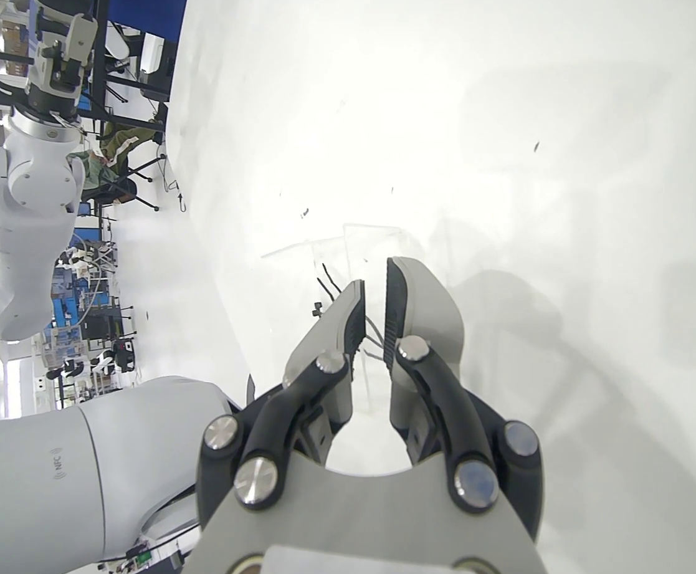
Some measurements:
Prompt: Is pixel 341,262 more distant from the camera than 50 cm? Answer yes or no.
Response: no

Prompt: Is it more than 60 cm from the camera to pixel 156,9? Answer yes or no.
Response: yes

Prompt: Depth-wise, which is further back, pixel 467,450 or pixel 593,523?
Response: pixel 593,523

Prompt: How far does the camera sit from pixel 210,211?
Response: 39.2 cm

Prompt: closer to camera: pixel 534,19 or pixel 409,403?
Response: pixel 409,403

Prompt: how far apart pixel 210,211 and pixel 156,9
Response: 121.8 cm

